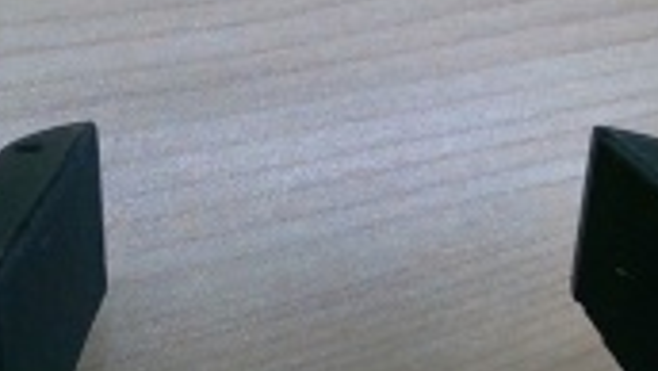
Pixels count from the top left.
The depth of the surface at [292, 36] is 14.1 cm.
The surface at [292, 36] and the surface at [526, 265] sit about 5.4 cm from each other.
The surface at [526, 265] has a depth from the camera of 13.6 cm.
The estimated depth of the surface at [460, 101] from the camera is 14.5 cm.
The distance separating the surface at [28, 89] and the surface at [460, 101] is roughly 7.2 cm.
Measured point to point, the surface at [120, 47] and the surface at [476, 74] are 6.2 cm apart.
Relative to the camera, the surface at [219, 109] sits at a depth of 13.2 cm.
